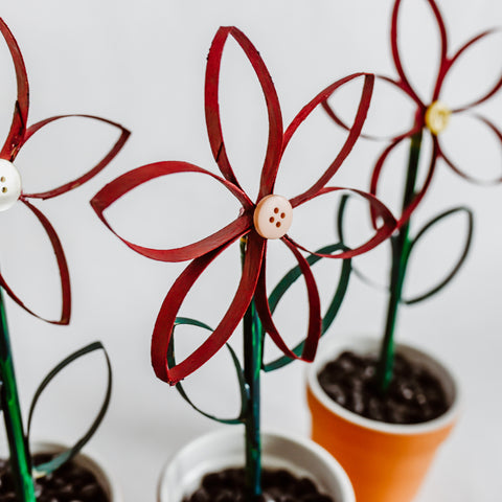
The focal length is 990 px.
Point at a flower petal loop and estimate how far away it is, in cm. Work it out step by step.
Pixel: (215, 108)
Opposite edges: (224, 28), (261, 196)
Apparent span = sqrt((261 - 224)^2 + (196 - 28)^2) = 172 px
Actual span: about 5.7 cm
Depth = focal length * actual span / apparent span = 990 * 5.7 / 172 = 32.8 cm
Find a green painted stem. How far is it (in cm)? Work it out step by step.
Pixel: (398, 269)
Opposite edges: (382, 390), (419, 131)
Apparent span = sqrt((419 - 382)^2 + (390 - 131)^2) = 262 px
Actual span: about 12.4 cm
Depth = focal length * actual span / apparent span = 990 * 12.4 / 262 = 46.9 cm
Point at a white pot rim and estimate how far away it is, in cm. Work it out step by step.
Pixel: (374, 424)
Opposite edges: (309, 366), (459, 409)
Apparent span = sqrt((459 - 309)^2 + (409 - 366)^2) = 156 px
Actual span: about 7.9 cm
Depth = focal length * actual span / apparent span = 990 * 7.9 / 156 = 50.1 cm
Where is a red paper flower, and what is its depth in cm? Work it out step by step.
Pixel: (245, 222)
Opposite edges: (176, 382), (257, 52)
Apparent span = sqrt((257 - 176)^2 + (382 - 52)^2) = 340 px
Actual span: about 11.6 cm
Depth = focal length * actual span / apparent span = 990 * 11.6 / 340 = 33.8 cm
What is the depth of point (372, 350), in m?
0.537
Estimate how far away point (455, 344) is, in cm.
61.0
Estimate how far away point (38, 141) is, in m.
0.487
